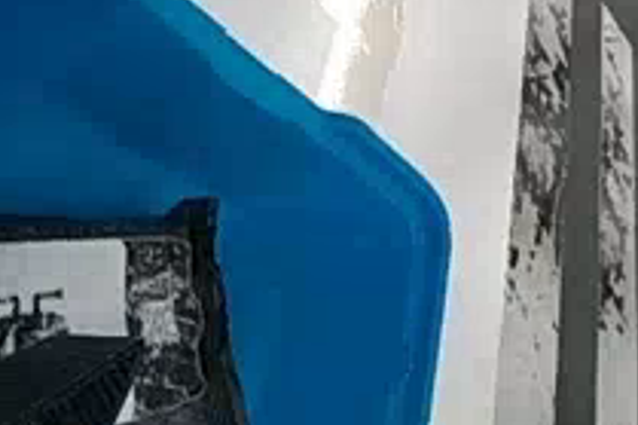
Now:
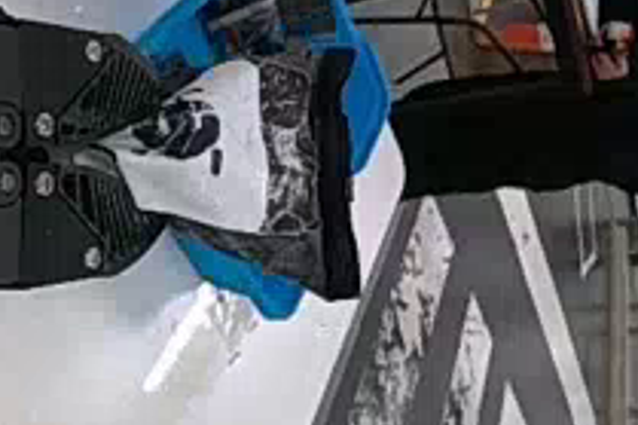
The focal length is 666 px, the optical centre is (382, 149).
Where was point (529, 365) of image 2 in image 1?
out of view
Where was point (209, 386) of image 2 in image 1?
out of view
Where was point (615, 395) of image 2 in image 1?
out of view
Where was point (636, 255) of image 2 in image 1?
out of view
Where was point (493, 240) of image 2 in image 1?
out of view
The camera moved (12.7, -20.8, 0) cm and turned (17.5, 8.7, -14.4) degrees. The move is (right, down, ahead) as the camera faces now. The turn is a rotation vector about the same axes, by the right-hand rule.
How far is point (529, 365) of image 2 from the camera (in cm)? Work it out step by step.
Same point in image 1: out of view, so can't triangulate
Depth by eye ≈ 418.0 cm
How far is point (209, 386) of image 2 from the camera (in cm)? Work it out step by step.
Same point in image 1: out of view, so can't triangulate
Depth by eye ≈ 53.1 cm
